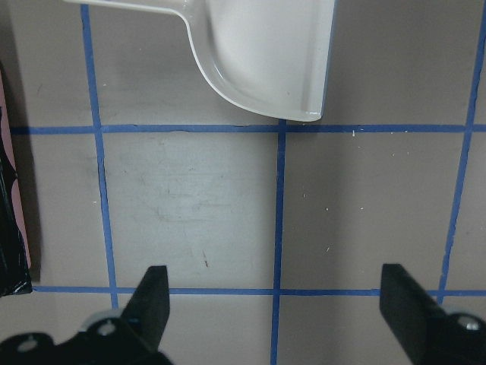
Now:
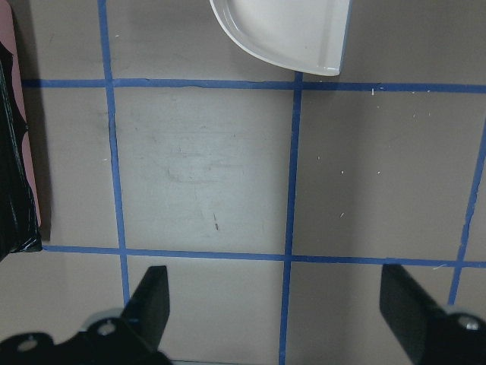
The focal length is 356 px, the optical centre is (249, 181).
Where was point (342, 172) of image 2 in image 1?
[326, 209]
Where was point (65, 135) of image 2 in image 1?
[55, 180]
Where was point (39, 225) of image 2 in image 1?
[29, 267]
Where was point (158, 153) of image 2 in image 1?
[147, 195]
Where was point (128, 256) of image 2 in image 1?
[119, 295]
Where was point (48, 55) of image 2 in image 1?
[36, 104]
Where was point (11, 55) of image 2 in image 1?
[1, 107]
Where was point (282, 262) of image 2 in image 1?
[270, 296]
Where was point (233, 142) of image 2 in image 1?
[220, 183]
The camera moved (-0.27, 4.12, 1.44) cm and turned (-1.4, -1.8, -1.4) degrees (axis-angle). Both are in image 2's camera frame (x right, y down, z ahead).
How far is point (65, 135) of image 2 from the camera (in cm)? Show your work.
Match in image 1: (55, 180)
Lens distortion: small
Without the rotation = (55, 180) rotated by (1.4, 1.8, 1.4) degrees = (69, 167)
Parallax in y = 167 - 135 = 32 px
Pixels from centre = 167 - 181 = -14 px
Depth = (focal length * move down - pixels from centre * move ahead) / parallax = (356 * 4.12 - (-14) * 1.44) / 32 = (1466.72 - (-20.16)) / 32 = 1486.88 / 32 = 46.5 cm
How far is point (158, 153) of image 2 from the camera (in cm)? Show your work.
Match in image 1: (147, 195)
Lens distortion: small
Without the rotation = (147, 195) rotated by (1.4, 1.8, 1.4) degrees = (159, 184)
Parallax in y = 184 - 153 = 31 px
Pixels from centre = 184 - 181 = 3 px
Depth = (focal length * move down - pixels from centre * move ahead) / parallax = (356 * 4.12 - 3 * 1.44) / 31 = (1466.72 - 4.32) / 31 = 1462.4 / 31 = 47.2 cm
